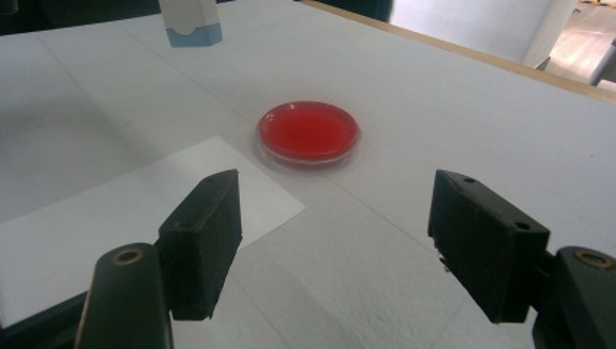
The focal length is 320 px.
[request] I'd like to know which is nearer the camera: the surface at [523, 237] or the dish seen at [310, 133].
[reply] the surface at [523, 237]
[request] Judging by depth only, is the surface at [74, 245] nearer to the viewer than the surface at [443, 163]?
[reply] yes
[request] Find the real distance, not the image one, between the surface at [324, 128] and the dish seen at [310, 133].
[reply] 0.5 inches
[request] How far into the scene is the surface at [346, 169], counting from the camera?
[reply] 9.0 inches
